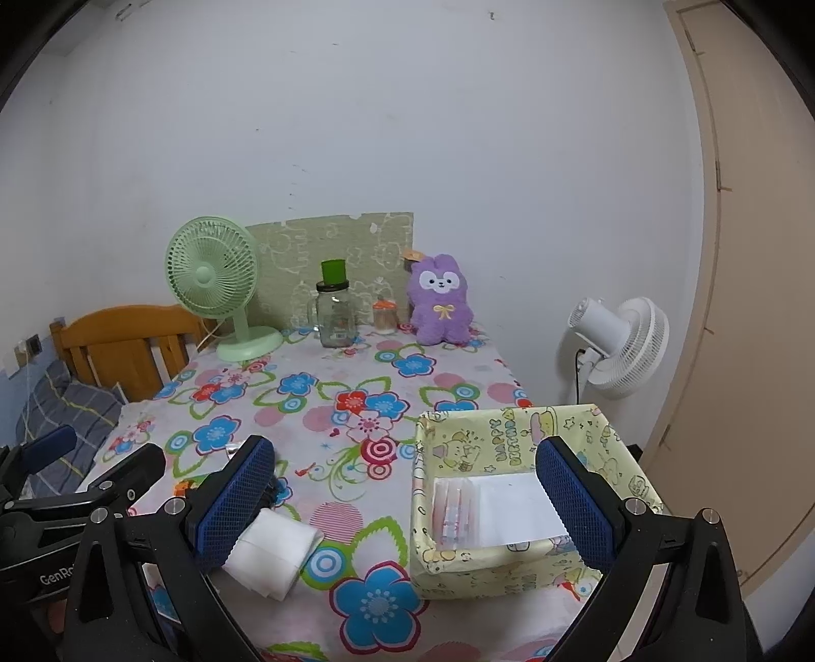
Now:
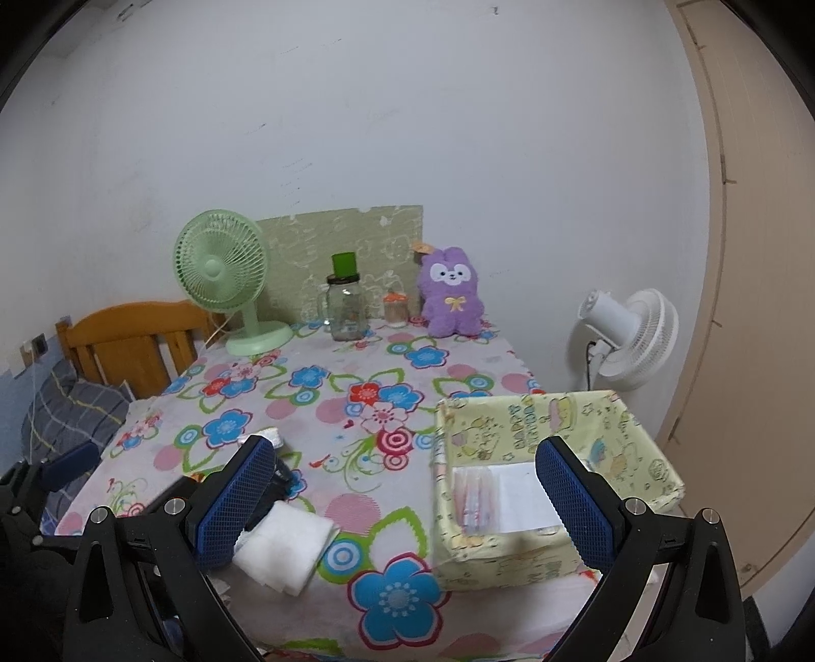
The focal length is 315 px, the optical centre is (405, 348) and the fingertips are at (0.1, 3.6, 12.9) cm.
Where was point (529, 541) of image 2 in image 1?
[502, 555]
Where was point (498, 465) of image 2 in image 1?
[480, 476]
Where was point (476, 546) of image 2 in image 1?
[448, 560]
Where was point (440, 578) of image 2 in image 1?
[418, 587]
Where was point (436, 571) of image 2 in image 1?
[413, 581]
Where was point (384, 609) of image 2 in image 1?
[365, 615]
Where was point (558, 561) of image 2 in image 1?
[533, 575]
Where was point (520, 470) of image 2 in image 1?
[502, 482]
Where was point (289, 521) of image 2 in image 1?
[275, 529]
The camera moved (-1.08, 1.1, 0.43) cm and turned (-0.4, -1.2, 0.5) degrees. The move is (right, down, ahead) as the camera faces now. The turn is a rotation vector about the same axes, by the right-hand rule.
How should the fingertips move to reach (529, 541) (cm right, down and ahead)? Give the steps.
Same point in image 1: (502, 555)
Lens distortion: too large to triangulate
Depth by eye ≈ 15.1 cm
Right of the camera ≈ 7.4 cm
Down from the camera ≈ 11.4 cm
Offset = (right, down, depth) - fingertips = (7.4, 11.4, 15.1) - (0.1, 3.6, 12.9) = (7.3, 7.8, 2.2) cm
Between the fingers? no
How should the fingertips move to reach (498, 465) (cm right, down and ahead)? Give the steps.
Same point in image 1: (480, 476)
Lens distortion: too large to triangulate
Depth by eye ≈ 30.9 cm
Right of the camera ≈ 10.0 cm
Down from the camera ≈ 12.4 cm
Offset = (right, down, depth) - fingertips = (10.0, 12.4, 30.9) - (0.1, 3.6, 12.9) = (9.9, 8.8, 18.0) cm
Between the fingers? no
